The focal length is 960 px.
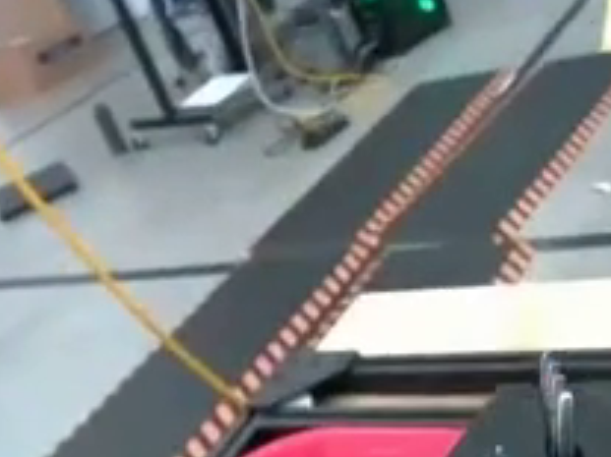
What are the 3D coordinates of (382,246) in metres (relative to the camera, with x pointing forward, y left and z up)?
(2.765, -0.229, -0.052)

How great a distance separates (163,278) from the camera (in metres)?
3.187

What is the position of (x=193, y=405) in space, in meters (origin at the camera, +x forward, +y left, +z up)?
(2.367, 0.262, -0.431)

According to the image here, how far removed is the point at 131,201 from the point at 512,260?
2.000 m

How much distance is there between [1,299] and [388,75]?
1845 millimetres

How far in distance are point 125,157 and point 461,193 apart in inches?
84.83

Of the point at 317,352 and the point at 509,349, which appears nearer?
the point at 509,349

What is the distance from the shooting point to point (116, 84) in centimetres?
561.3

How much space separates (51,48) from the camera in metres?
6.259

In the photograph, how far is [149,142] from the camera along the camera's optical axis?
4.714 metres

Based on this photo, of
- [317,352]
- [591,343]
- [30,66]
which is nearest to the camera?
[591,343]

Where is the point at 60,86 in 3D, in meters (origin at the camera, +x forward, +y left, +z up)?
(6.113, 1.444, 0.848)

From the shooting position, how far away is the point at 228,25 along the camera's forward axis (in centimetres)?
445.0

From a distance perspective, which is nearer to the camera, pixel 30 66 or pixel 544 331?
pixel 544 331

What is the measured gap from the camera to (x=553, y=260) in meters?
2.341

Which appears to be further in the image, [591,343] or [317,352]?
[317,352]

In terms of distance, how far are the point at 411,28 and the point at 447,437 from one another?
4.161 metres

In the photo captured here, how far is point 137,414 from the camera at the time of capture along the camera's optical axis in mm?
2438

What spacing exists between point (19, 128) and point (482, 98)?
3203mm

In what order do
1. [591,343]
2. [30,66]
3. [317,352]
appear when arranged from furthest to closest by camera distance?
[30,66]
[317,352]
[591,343]

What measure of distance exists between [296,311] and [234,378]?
28.4 cm

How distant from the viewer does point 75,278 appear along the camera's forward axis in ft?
11.427

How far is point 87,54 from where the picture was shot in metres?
6.261
